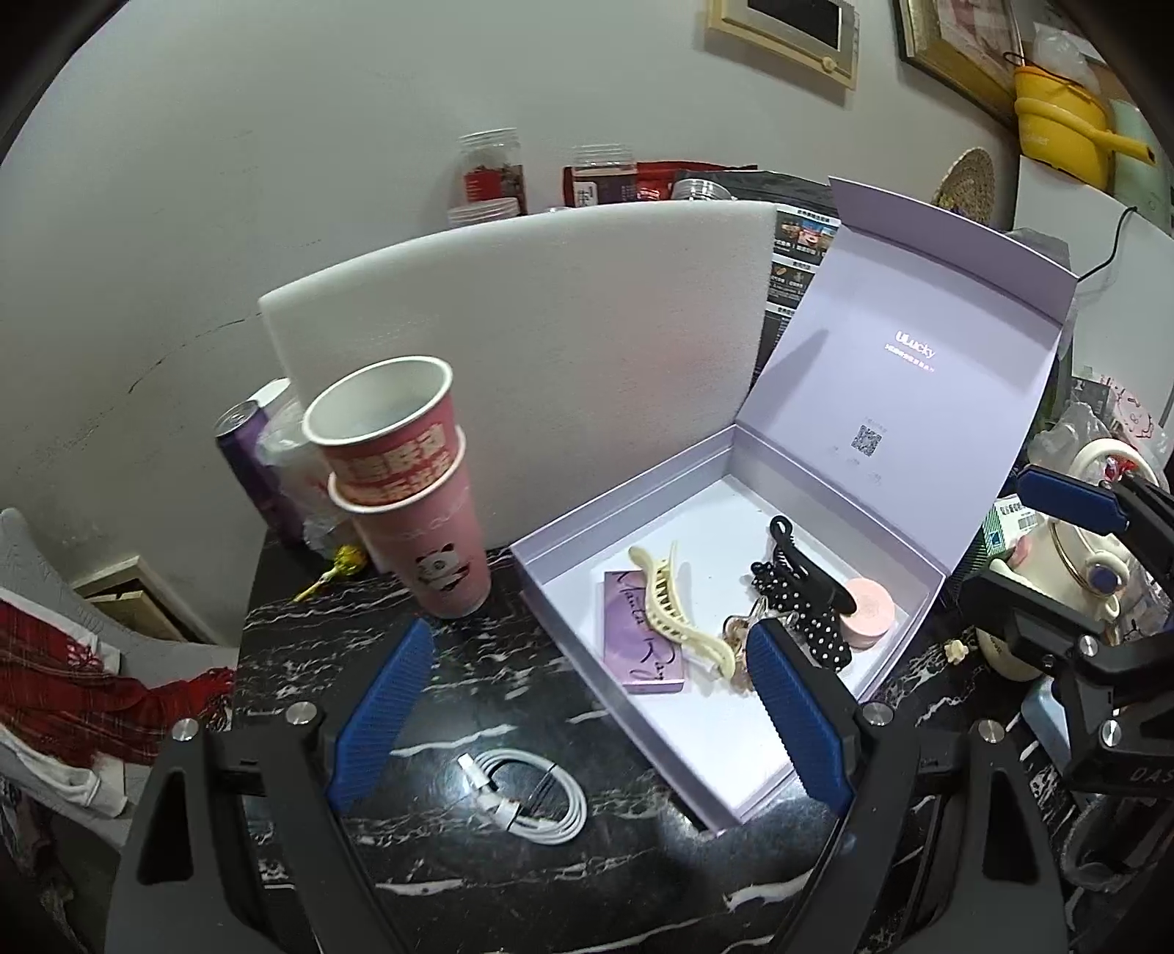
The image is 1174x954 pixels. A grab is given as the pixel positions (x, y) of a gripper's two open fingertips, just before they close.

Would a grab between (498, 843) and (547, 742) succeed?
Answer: Yes

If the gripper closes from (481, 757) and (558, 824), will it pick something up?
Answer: No

